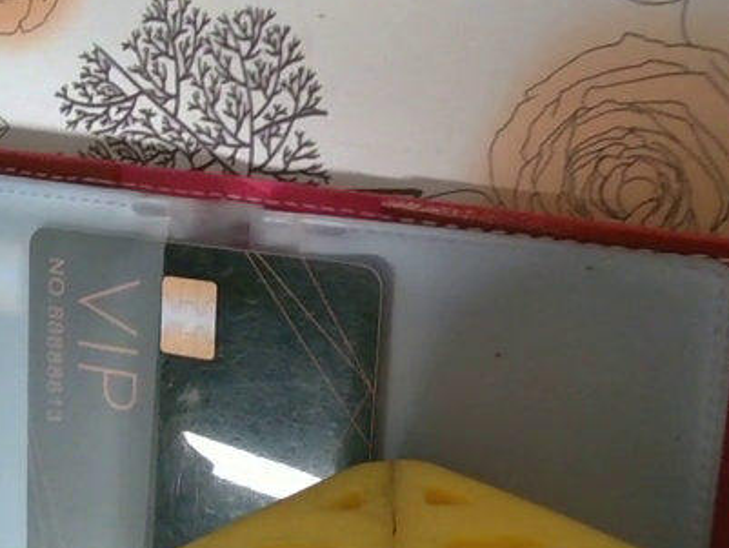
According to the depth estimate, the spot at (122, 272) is 10.9 cm from the camera.
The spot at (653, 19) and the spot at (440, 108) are 2.9 cm apart.
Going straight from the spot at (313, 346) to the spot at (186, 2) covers 5.5 cm.
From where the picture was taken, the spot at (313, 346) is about 10.1 cm away.
